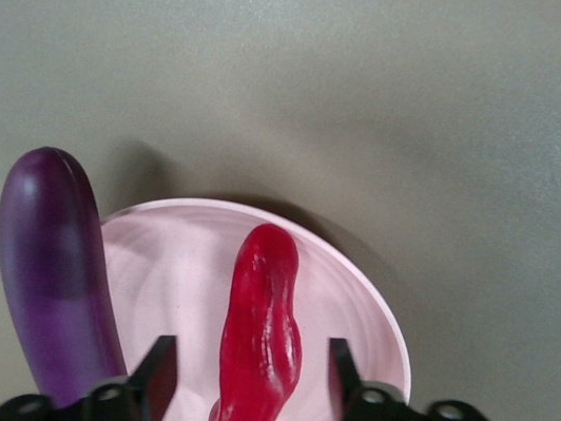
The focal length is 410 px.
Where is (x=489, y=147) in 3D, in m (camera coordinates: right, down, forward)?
(0.091, -0.027, 0.178)

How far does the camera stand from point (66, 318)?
0.168 meters

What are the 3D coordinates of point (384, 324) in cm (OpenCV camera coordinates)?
(4.8, 5.3, 19.0)

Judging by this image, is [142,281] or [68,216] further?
[142,281]

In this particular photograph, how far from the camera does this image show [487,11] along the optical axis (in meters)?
0.161

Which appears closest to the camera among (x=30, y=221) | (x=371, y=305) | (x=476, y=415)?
(x=476, y=415)

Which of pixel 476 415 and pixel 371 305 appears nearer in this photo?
pixel 476 415

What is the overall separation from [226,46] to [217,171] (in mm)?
57

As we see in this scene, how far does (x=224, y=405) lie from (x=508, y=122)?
0.610 ft

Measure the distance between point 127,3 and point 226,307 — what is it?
0.515 feet

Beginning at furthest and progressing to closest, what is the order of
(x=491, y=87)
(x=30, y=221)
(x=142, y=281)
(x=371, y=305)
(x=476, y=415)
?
1. (x=142, y=281)
2. (x=371, y=305)
3. (x=491, y=87)
4. (x=30, y=221)
5. (x=476, y=415)

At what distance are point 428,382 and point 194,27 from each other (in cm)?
21.8

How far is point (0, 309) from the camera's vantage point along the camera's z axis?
0.261m

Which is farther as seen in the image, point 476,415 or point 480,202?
point 480,202

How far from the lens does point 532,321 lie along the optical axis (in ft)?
0.666

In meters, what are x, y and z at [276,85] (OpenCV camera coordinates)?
(-0.002, -0.056, 0.183)

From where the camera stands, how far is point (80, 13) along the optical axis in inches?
7.32

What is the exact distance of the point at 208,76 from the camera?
0.612ft

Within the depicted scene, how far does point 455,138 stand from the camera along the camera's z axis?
17.9cm

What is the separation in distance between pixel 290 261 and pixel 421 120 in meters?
0.085

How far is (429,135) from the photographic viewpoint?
18.0 cm

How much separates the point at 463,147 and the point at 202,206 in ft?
0.385

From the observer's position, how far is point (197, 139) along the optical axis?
198 millimetres
